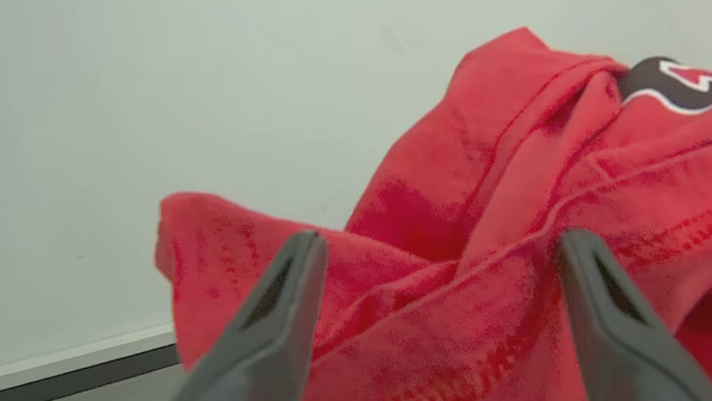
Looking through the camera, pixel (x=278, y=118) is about 0.704 m away.
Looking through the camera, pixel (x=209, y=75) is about 0.641 m away.
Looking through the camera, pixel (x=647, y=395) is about 0.068 m away.
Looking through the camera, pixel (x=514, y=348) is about 0.109 m away.
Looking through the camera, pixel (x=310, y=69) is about 0.692 m away.
